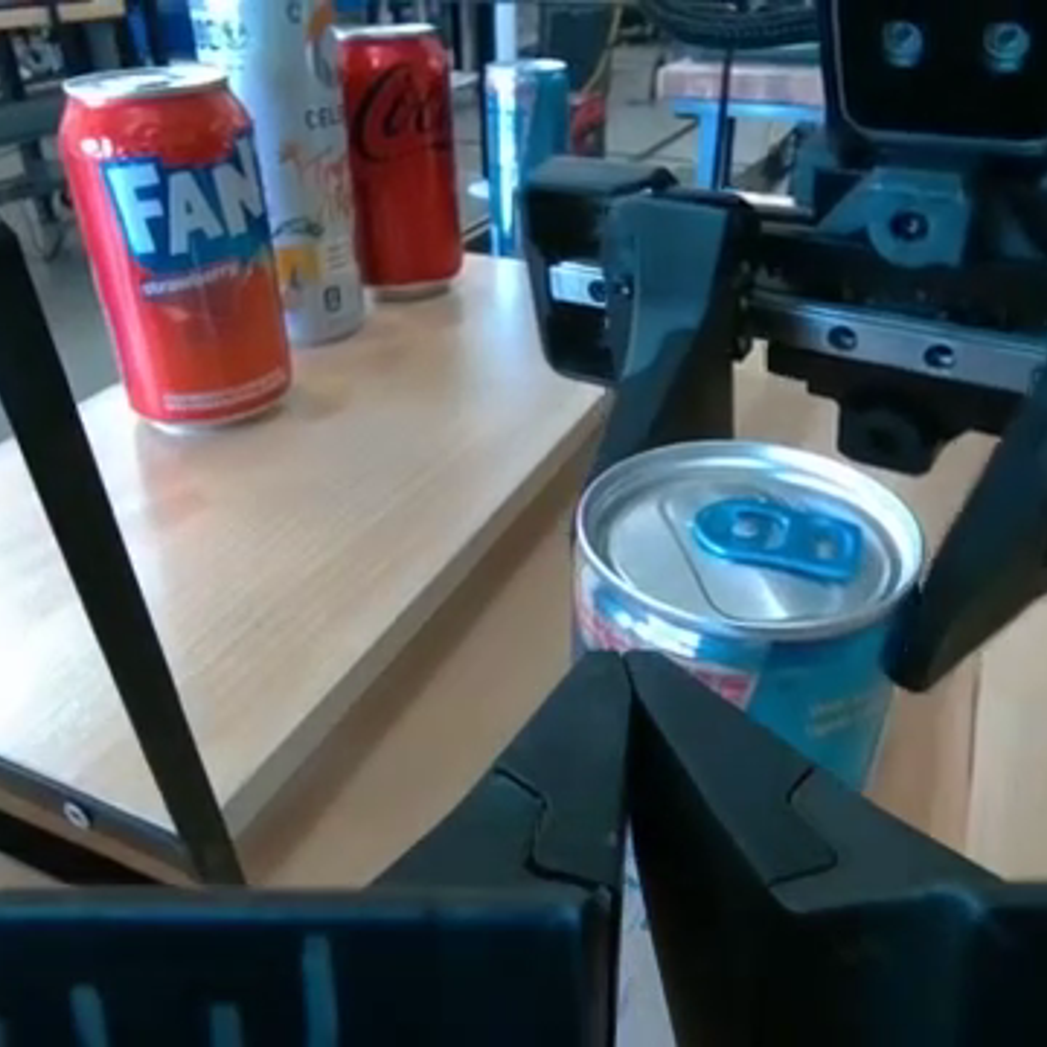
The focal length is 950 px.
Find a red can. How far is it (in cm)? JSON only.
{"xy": [158, 146], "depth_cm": 31.2}
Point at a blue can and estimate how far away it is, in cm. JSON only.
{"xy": [524, 85], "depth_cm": 58.9}
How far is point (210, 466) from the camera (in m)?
0.343
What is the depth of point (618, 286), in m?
0.197
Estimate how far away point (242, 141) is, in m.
0.332
